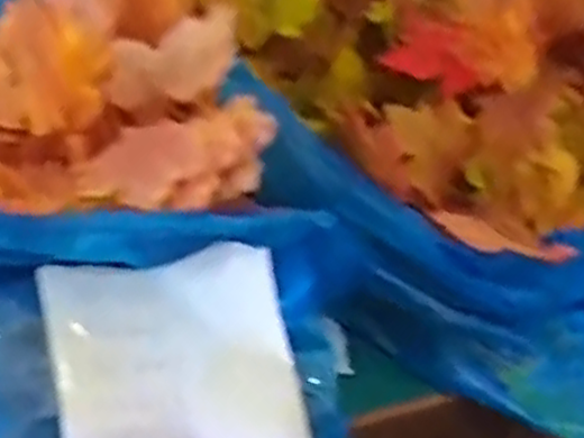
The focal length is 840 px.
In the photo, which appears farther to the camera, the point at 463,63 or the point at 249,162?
the point at 463,63

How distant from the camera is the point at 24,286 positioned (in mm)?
439

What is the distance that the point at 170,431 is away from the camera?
1.419ft

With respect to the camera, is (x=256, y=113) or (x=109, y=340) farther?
(x=256, y=113)

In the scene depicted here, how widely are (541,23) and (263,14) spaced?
0.227 meters

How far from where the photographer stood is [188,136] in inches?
19.37

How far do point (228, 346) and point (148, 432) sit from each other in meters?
0.071

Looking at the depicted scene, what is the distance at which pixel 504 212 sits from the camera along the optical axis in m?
0.720

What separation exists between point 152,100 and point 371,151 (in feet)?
0.513

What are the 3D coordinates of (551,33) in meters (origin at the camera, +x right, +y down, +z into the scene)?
(0.211, -0.150, 0.729)

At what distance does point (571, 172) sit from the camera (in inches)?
25.95

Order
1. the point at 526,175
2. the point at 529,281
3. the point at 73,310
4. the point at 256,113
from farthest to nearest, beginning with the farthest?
the point at 526,175 → the point at 529,281 → the point at 256,113 → the point at 73,310

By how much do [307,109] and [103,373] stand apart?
390 mm

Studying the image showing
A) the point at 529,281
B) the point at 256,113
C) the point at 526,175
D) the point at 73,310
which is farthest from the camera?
the point at 526,175

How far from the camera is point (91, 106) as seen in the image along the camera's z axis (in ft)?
1.686

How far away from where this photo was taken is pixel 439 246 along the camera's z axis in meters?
0.566

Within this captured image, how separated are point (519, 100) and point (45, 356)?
0.440m

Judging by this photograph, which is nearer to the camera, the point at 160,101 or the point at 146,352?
the point at 146,352

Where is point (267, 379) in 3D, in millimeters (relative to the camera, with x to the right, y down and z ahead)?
(-14, 90, 470)

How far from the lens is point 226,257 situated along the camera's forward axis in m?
0.484

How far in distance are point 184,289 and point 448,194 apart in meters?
0.326

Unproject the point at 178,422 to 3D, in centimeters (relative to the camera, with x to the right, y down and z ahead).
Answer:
(-6.1, 10.8, 43.9)

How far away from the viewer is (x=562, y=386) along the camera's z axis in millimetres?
562
